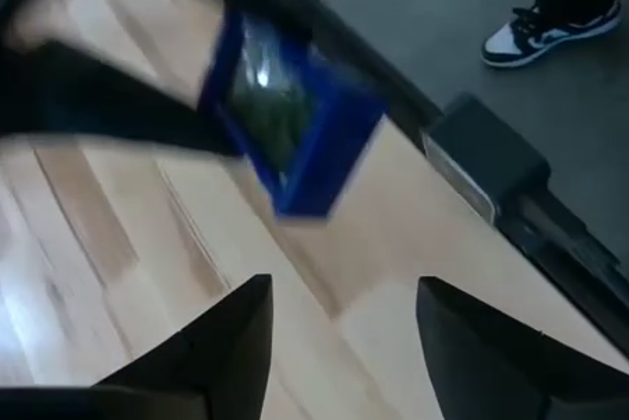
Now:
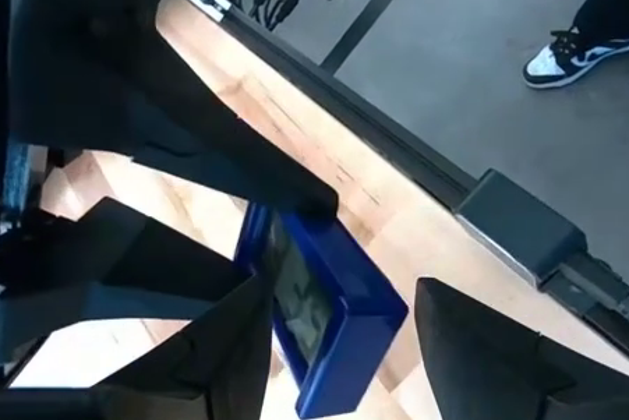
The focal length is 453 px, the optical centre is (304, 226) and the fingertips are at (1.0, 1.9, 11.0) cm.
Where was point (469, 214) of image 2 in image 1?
[438, 136]
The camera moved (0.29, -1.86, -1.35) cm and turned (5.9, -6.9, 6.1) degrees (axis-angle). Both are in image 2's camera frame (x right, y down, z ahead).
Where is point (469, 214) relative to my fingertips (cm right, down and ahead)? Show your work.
In image 1: (438, 136)
Lens distortion: small
Corrected for the turn = (438, 136) rotated by (-5.9, 6.9, -6.1) degrees = (489, 164)
Parallax in y = 164 - 214 = -50 px
Pixels from centre = 164 - 226 = -62 px
Depth = (focal length * move down - pixels from centre * move ahead) / parallax = (453 * (-1.86) - (-62) * (-1.35)) / (-50) = (-842.58 - 83.7) / (-50) = -926.28 / (-50) = 18.5 cm
Right of the camera = (x - centre x) * depth / focal length = (469 - 304) * 18.5 / 453 = 6.7 cm
Down from the camera = (y - centre y) * depth / focal length = (214 - 226) * 18.5 / 453 = -0.5 cm
From the fingertips = (right, down, depth) - fingertips = (6.7, -0.5, 18.5) - (1.0, 1.9, 11.0) = (5.7, -2.4, 7.5) cm
Between the fingers? no
